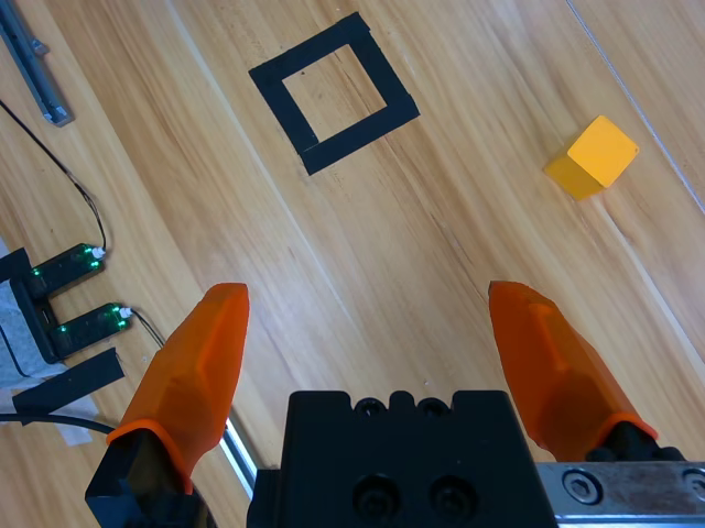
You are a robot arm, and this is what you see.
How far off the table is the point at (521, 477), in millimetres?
269 millimeters
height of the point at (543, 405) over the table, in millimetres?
226 millimeters
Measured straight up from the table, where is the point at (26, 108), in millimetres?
0 millimeters
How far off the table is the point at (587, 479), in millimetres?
261 millimeters
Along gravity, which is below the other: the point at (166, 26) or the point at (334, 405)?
the point at (166, 26)
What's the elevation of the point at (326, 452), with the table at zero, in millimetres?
266 millimeters
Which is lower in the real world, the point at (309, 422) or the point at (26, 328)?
the point at (26, 328)
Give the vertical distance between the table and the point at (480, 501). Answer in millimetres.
273 millimeters
